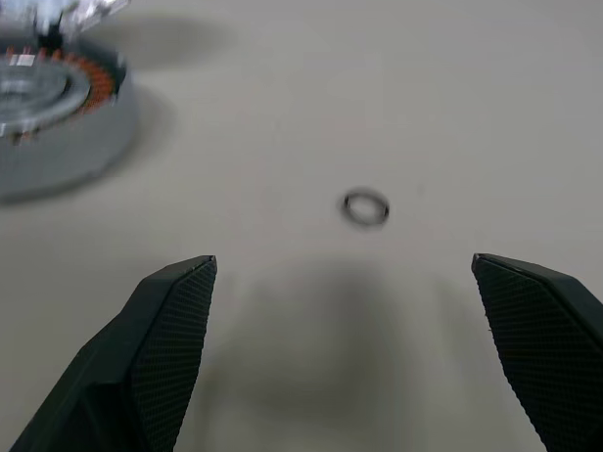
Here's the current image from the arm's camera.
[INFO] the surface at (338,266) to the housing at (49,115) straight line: 12.5 centimetres
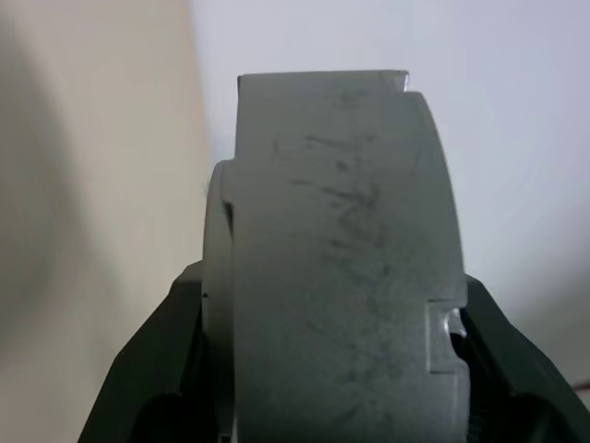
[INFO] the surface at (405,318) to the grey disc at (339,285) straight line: 1.0 centimetres
